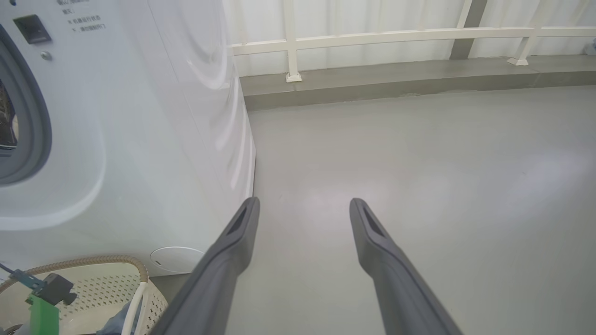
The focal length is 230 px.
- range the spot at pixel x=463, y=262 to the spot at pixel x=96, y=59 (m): 0.665
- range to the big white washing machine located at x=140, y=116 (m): 0.236
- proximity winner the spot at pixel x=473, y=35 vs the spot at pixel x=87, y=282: spot at pixel x=87, y=282
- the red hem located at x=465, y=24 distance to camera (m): no red hem in this image
